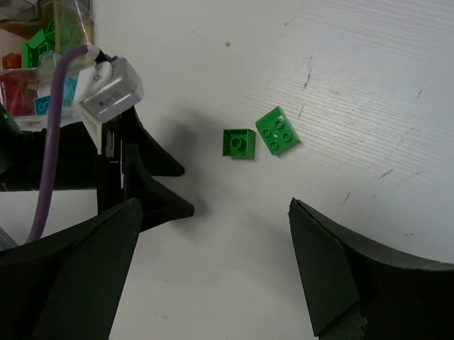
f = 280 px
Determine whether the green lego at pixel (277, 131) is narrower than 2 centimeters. No.
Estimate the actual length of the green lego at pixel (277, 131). 4.6 centimeters.
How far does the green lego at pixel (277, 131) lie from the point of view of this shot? 29.8 centimeters.
